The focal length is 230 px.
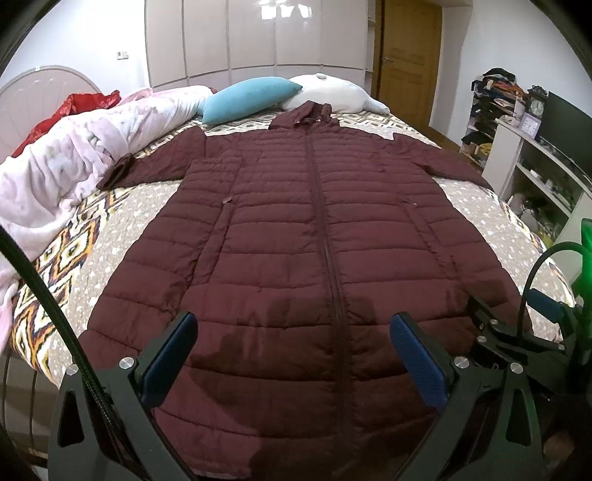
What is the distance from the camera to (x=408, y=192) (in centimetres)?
34.9

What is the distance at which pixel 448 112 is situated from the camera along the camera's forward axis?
2.065 meters

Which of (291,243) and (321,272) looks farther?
(291,243)

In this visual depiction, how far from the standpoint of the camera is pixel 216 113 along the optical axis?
2.384 ft

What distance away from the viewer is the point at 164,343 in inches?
3.02

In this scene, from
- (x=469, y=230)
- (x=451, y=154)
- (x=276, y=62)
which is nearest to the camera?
(x=469, y=230)

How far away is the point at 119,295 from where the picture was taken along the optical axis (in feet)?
0.644

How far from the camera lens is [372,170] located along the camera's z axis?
40.3 centimetres

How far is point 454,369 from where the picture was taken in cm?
5.8

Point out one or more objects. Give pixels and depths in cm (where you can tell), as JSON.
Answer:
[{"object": "long maroon quilted puffer coat", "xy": [296, 241], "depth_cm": 27.0}, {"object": "rumpled pink-white duvet", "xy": [66, 162]}, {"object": "patterned bedspread", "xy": [74, 259]}]

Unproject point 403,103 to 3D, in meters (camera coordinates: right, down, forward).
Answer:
(1.422, -1.881, 2.301)

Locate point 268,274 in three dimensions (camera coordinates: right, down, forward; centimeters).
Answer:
(-2.7, 2.8, 23.4)

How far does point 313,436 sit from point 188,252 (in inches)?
9.14

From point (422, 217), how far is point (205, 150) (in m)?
0.459

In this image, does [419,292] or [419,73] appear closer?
[419,292]

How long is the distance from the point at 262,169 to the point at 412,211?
274 mm

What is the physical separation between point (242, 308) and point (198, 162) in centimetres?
35.1

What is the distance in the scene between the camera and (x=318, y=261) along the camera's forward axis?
0.807 ft
